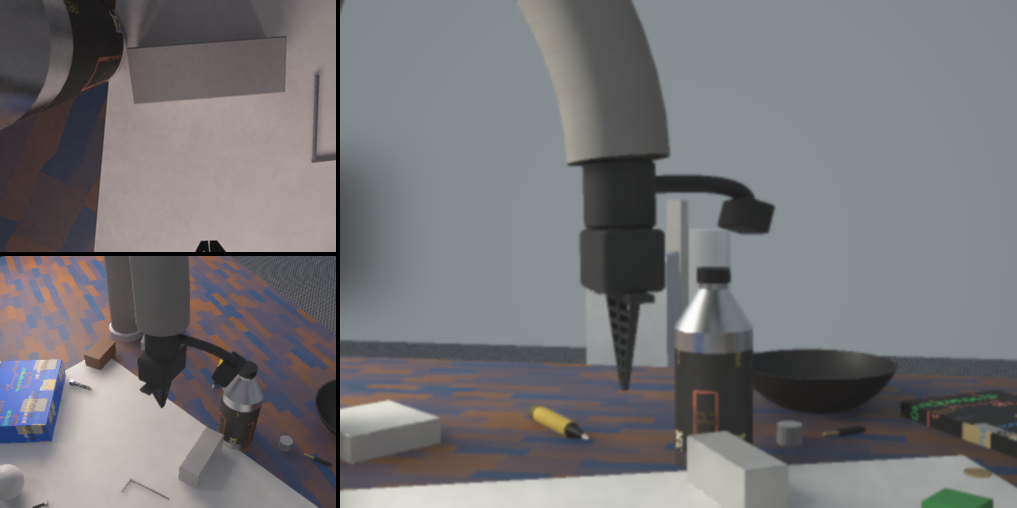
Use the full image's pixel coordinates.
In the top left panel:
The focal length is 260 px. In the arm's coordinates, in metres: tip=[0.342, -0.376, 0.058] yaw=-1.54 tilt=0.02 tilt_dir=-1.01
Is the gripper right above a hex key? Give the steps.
Hex key: at (315, 127)
Going straight down, the gripper lands at: (197, 168)
Error right in the image ~ 0.101 m
Error up in the image ~ 0.035 m
Image right, in the arm's axes = (cos(yaw), sin(yaw)) = (cos(-1.54), sin(-1.54)) = (0.031, -1.000)
Image up, in the arm's axes = (-sin(yaw), cos(yaw)) = (1.000, 0.031)
Move = error right * image right + error up * image up = 0.101 * (0.031, -1.000) + 0.035 * (1.000, 0.031) = (0.038, -0.100) m
Goal = tip + move = (0.342, -0.376) + (0.038, -0.100) = (0.380, -0.476) m
Distance to move = sqrt(0.038**2 + (-0.100)**2) = 0.107 m
Lined up (within 0.02 m)? 0.107 >= 0.02, so no
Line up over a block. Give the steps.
Block: at (207, 70)
Going straight down, the gripper lands at: (197, 168)
Error right in the image ~ 0.006 m
Error up in the image ~ 0.088 m
Image right, in the arm's axes = (cos(yaw), sin(yaw)) = (cos(-1.54), sin(-1.54)) = (0.031, -1.000)
Image up, in the arm's axes = (-sin(yaw), cos(yaw)) = (1.000, 0.031)
Move = error right * image right + error up * image up = 0.006 * (0.031, -1.000) + 0.088 * (1.000, 0.031) = (0.088, -0.003) m
Goal = tip + move = (0.342, -0.376) + (0.088, -0.003) = (0.430, -0.379) m
Distance to move = sqrt(0.088**2 + (-0.003)**2) = 0.088 m
Lined up already (within 0.02 m)? 0.088 >= 0.02, so no
